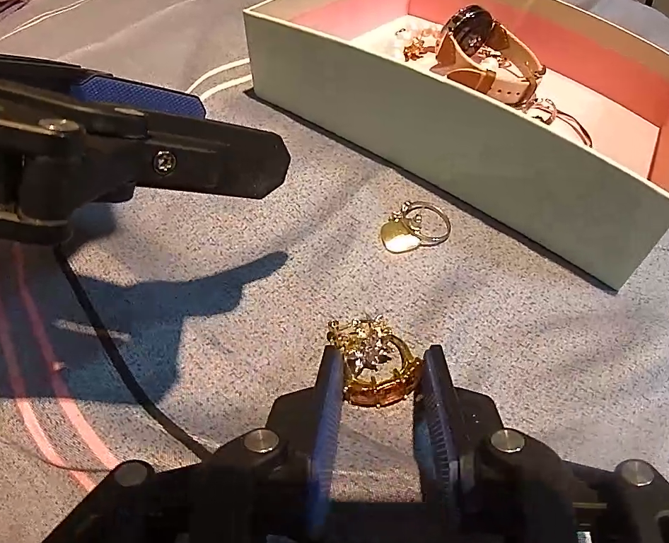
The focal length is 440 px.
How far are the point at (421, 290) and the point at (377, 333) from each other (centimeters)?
Estimated: 2.3 cm.
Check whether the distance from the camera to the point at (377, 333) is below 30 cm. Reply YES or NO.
YES.
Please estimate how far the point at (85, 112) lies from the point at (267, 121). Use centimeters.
Somewhere around 13.3 cm.
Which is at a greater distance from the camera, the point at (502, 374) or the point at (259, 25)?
That's the point at (259, 25).
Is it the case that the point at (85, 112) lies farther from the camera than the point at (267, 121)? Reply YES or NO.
NO.
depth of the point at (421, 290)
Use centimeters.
Around 14.5 cm.
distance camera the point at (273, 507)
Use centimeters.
7.1 cm.
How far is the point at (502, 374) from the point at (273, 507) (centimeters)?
Around 8.3 cm.
